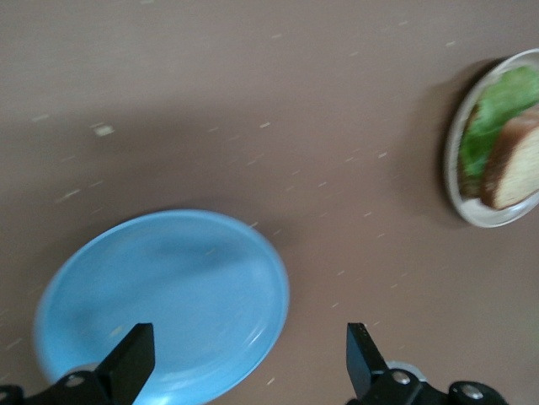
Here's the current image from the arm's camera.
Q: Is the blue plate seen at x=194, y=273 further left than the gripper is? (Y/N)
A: Y
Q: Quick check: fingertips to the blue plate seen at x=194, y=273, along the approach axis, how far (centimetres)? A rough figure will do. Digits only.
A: 12
